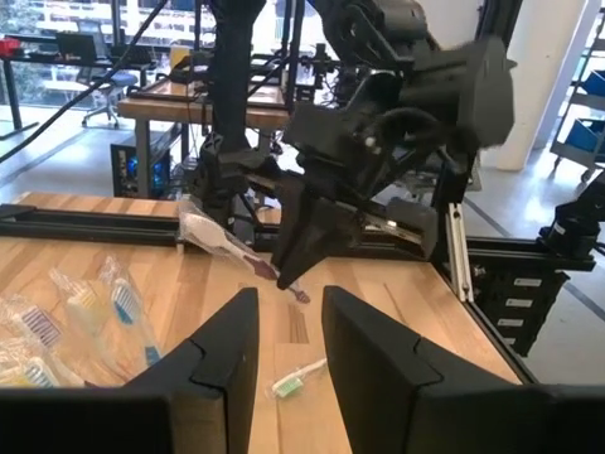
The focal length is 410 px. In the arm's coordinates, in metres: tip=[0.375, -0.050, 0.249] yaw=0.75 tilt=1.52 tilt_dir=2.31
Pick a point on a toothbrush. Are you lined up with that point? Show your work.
Toothbrush: at (289, 385)
Spot straight below the gripper: below the picture
Error right in the picture ~ 0.043 m
Error up in the picture ~ 0.234 m
Picture right, in the arm's axes = (cos(yaw), sin(yaw)) = (cos(0.75), sin(0.75)) = (0.732, 0.682)
Picture up, in the arm's axes = (-sin(yaw), cos(yaw)) = (-0.682, 0.732)
Move = error right * picture right + error up * picture up = 0.043 * (0.732, 0.682) + 0.234 * (-0.682, 0.732) = (-0.128, 0.201) m
Target = tip + move = (0.375, -0.050) + (-0.128, 0.201) = (0.247, 0.151) m
Length of the move = sqrt((-0.128)**2 + 0.201**2) = 0.238 m
Lined up (within 0.02 m)? 0.238 >= 0.02, so no
